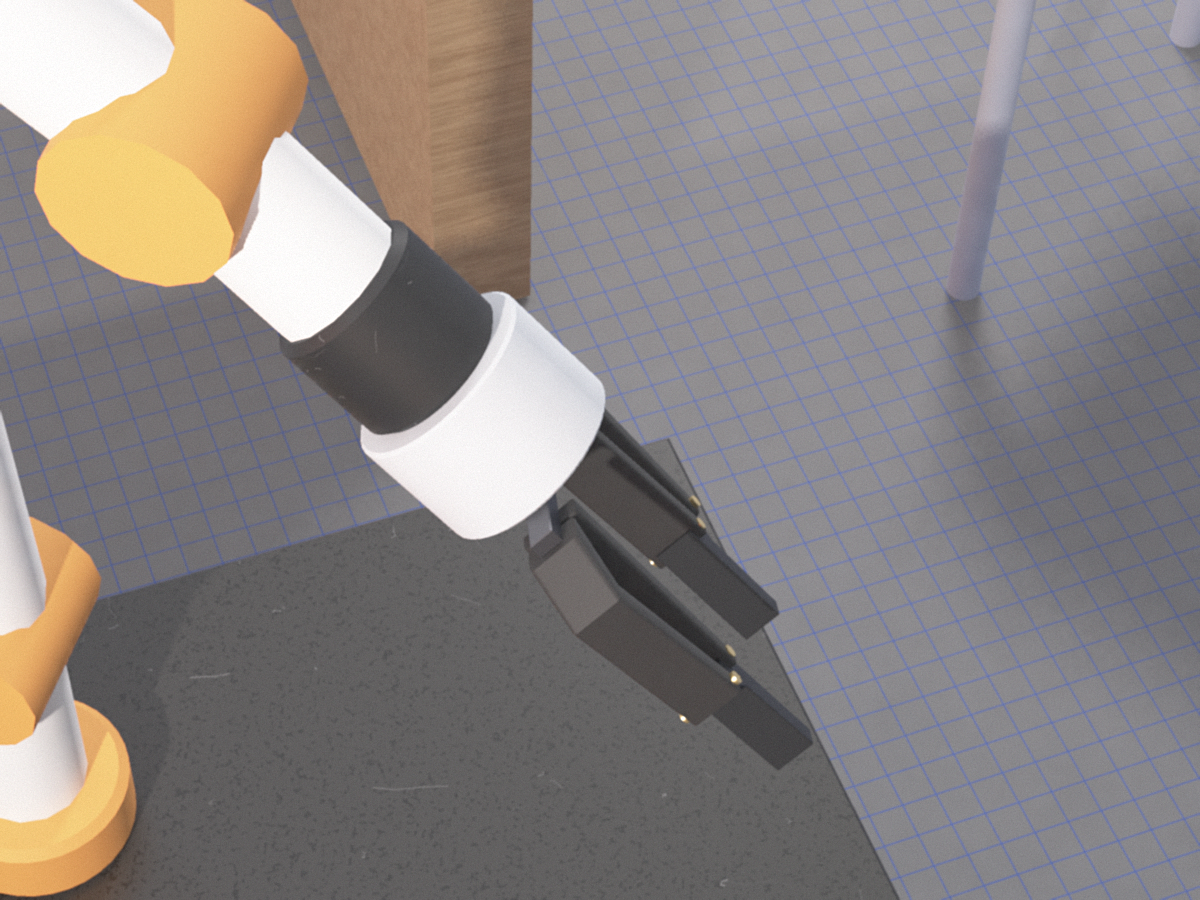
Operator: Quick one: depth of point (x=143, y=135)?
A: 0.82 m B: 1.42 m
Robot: A: 0.82 m
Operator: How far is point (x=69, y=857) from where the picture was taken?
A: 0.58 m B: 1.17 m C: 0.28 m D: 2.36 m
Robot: B: 1.17 m
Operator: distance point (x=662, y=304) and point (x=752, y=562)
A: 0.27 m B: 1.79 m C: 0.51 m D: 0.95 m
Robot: A: 0.27 m
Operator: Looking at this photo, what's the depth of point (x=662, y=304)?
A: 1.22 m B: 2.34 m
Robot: B: 2.34 m
